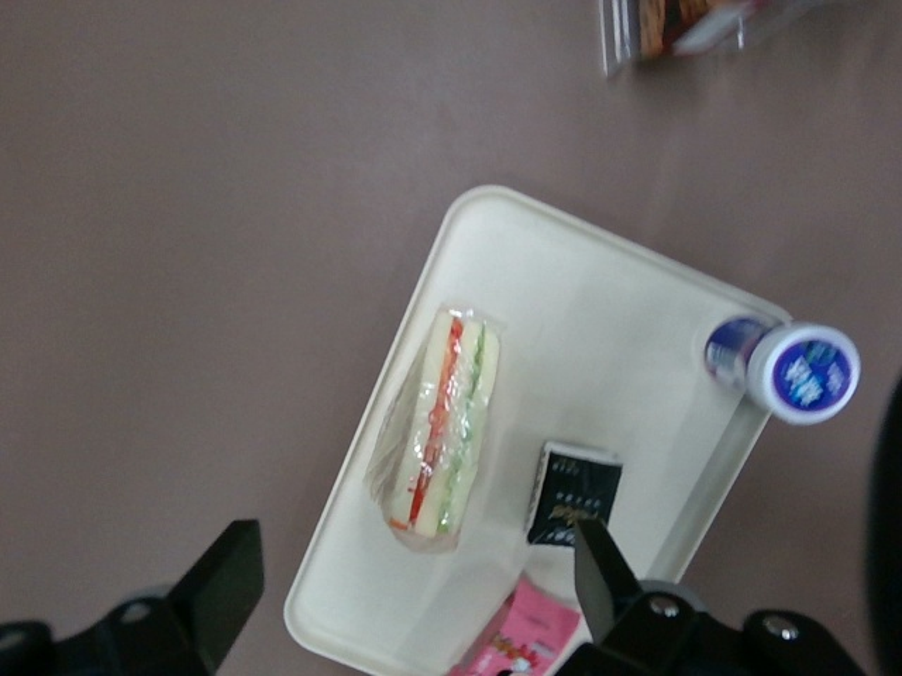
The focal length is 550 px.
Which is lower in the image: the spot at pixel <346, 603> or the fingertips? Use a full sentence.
In the image, the spot at pixel <346, 603> appears lower than the fingertips.
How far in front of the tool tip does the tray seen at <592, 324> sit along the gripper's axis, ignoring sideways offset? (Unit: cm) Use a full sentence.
The forward distance from the fingertips along the approach axis to the tray seen at <592, 324> is 23.5 centimetres.
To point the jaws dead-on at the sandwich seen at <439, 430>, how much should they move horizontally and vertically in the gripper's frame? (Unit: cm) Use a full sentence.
Move the gripper 0.2 centimetres to the left and 2.5 centimetres down.
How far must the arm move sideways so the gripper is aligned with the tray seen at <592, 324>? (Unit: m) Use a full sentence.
The side-to-side move that centers the gripper on the tray seen at <592, 324> is 0.104 metres to the right.
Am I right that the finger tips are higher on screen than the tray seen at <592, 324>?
No.
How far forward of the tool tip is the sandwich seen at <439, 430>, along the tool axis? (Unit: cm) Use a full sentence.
Moving straight along its axis, the tool tip reaches the level of the sandwich seen at <439, 430> after 17.4 centimetres.
